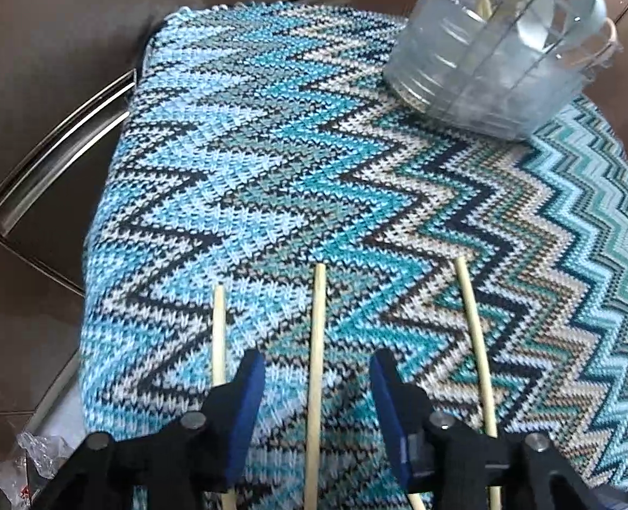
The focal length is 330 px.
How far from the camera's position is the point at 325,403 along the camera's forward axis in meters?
0.138

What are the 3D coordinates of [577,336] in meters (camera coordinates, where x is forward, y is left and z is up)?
(0.174, -0.188, -0.055)

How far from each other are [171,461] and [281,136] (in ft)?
0.566

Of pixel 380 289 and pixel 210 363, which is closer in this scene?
pixel 210 363

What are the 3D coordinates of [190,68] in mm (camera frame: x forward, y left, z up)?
(197, 87, 134)

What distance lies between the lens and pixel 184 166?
16.9 centimetres

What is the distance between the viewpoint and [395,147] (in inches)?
7.71

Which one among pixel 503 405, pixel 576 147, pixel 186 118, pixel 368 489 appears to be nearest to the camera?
pixel 368 489

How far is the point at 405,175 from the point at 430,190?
0.018 metres

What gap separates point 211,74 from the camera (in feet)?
0.650

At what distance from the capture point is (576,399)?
15.6 centimetres

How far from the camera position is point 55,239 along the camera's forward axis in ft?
0.872

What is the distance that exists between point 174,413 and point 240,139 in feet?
0.488

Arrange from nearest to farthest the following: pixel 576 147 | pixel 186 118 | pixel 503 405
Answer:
pixel 503 405, pixel 186 118, pixel 576 147

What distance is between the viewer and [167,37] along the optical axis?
210 millimetres

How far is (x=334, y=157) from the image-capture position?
186 mm

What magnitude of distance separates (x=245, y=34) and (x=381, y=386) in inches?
10.46

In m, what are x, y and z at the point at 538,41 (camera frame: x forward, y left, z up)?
(0.134, -0.135, 0.133)

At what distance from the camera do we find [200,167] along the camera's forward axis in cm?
17.0

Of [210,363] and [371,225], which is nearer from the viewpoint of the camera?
[210,363]

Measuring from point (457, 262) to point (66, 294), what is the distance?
43.6cm

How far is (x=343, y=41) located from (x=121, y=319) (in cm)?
25.7

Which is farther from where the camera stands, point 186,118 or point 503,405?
point 186,118
